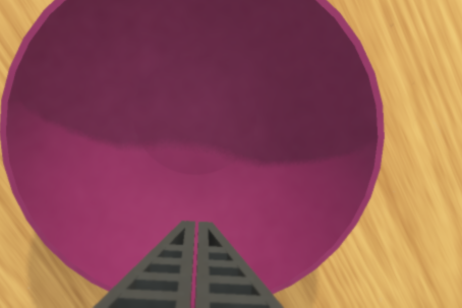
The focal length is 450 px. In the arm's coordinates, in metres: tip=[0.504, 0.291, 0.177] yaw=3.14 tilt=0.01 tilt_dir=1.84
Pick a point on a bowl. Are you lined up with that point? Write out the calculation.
Bowl: pixel (191, 116)
Spot straight below the gripper: (202, 103)
Error right in the picture ~ -0.006 m
Error up in the picture ~ -0.007 m
Picture right, in the arm's axes = (cos(yaw), sin(yaw)) = (cos(3.14), sin(3.14)) = (-1.000, 0.002)
Picture up, in the arm's axes = (-sin(yaw), cos(yaw)) = (-0.002, -1.000)
Move = error right * picture right + error up * picture up = -0.006 * (-1.000, 0.002) + (-0.007) * (-0.002, -1.000) = (0.006, 0.007) m
Target = tip + move = (0.504, 0.291) + (0.006, 0.007) = (0.510, 0.298) m
Length of the move = sqrt(0.006**2 + 0.007**2) = 0.009 m
Lined up (within 0.02 m)? 0.009 < 0.02, so yes
